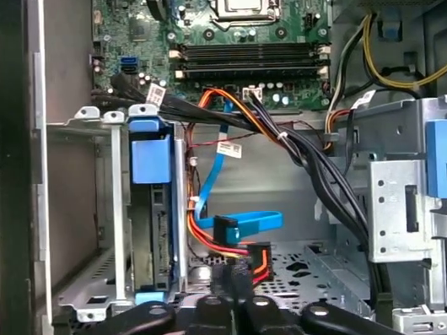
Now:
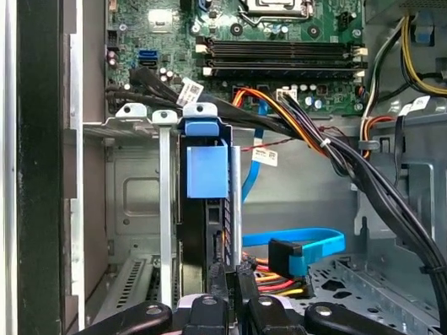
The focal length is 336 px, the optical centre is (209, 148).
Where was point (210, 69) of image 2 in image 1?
[181, 72]
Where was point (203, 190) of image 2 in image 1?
[146, 176]
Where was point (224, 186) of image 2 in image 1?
[165, 173]
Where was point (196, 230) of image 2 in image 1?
[144, 210]
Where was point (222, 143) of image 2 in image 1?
[165, 138]
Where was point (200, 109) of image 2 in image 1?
[143, 109]
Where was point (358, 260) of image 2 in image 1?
[329, 245]
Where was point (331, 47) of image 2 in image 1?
[296, 47]
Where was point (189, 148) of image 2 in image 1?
[134, 142]
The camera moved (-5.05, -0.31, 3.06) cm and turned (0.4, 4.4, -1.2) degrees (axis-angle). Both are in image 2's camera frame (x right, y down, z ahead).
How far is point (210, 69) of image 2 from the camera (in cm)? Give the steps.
Same point in image 1: (181, 72)
Lens distortion: small
With the camera's turn undone = (181, 72) rotated by (-0.4, -4.4, 1.2) degrees = (156, 73)
Shift in x = 156 − 210 = -54 px
Pixels from centre = 156 − 209 = -53 px
Depth = (focal length × move right − pixels from centre × move ahead) ÷ shift = (336 × (-5.05) − (-53) × 3.06) ÷ (-54) = (-1696.8 − (-162.18)) ÷ (-54) = -1534.62 ÷ (-54) = 28.4 cm
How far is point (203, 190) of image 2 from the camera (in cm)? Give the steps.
Same point in image 1: (146, 176)
Lens distortion: small
With the camera's turn undone = (146, 176) rotated by (-0.4, -4.4, 1.2) degrees = (118, 177)
Shift in x = 118 − 203 = -85 px
Pixels from centre = 118 − 209 = -91 px
Depth = (focal length × move right − pixels from centre × move ahead) ÷ shift = (336 × (-5.05) − (-91) × 3.06) ÷ (-85) = (-1696.8 − (-278.46)) ÷ (-85) = -1418.34 ÷ (-85) = 16.7 cm
